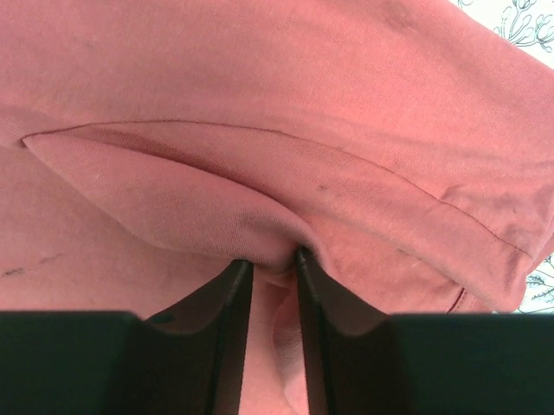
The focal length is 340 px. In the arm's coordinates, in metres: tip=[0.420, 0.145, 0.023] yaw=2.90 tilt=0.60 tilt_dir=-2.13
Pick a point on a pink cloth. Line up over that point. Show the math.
Pink cloth: at (260, 86)
Going straight down, the gripper lands at: (274, 255)
Gap right in the image ~ -0.005 m
Gap up in the image ~ 0.070 m
Image right, in the arm's axes = (cos(yaw), sin(yaw)) = (cos(2.90), sin(2.90)) = (-0.971, 0.239)
Image up, in the arm's axes = (-sin(yaw), cos(yaw)) = (-0.239, -0.971)
Move = gap right * image right + gap up * image up = -0.005 * (-0.971, 0.239) + 0.070 * (-0.239, -0.971) = (-0.012, -0.069) m
Goal = tip + move = (0.420, 0.145) + (-0.012, -0.069) = (0.408, 0.076) m
Length of the move = sqrt((-0.012)**2 + (-0.069)**2) = 0.070 m
Lined up to begin with (within 0.02 m)? 0.070 >= 0.02, so no
